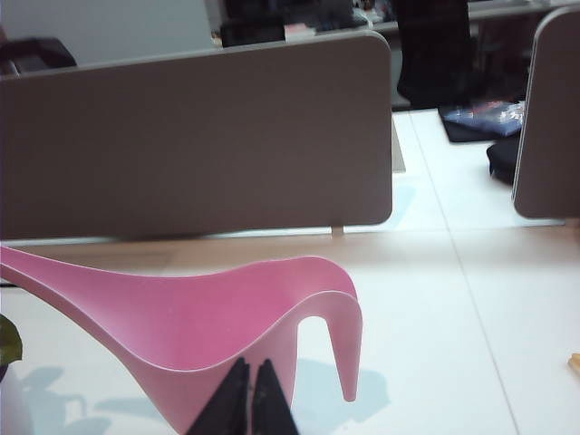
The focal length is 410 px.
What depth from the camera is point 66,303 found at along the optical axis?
0.310 metres

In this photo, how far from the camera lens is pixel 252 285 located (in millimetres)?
412

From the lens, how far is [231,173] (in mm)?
739

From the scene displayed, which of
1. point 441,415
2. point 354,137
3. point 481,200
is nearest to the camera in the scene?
point 441,415

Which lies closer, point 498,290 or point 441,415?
point 441,415

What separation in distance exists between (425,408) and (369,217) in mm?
358

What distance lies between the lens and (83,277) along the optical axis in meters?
0.348

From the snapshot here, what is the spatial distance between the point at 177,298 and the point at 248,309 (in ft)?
0.230

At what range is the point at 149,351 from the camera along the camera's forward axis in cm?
35.4

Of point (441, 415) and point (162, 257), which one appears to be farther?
point (162, 257)

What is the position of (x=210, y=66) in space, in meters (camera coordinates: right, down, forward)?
(-0.131, -0.232, 0.641)

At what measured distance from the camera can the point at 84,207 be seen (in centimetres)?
83.0

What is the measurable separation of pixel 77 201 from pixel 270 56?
0.494 m

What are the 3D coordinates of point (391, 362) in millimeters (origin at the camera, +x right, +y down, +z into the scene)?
(122, 184, 523)

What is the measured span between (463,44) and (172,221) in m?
2.583

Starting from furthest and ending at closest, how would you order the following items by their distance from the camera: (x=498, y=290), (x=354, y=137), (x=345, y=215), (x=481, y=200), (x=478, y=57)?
(x=478, y=57), (x=481, y=200), (x=345, y=215), (x=354, y=137), (x=498, y=290)

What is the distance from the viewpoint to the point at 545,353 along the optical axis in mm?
504

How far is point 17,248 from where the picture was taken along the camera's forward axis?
2.998 feet

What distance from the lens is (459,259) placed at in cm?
68.1

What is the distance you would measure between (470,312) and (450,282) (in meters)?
0.068

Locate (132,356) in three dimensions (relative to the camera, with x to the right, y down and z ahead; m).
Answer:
(-0.121, 0.105, 0.309)

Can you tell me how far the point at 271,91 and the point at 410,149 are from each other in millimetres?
577

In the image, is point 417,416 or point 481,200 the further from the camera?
point 481,200
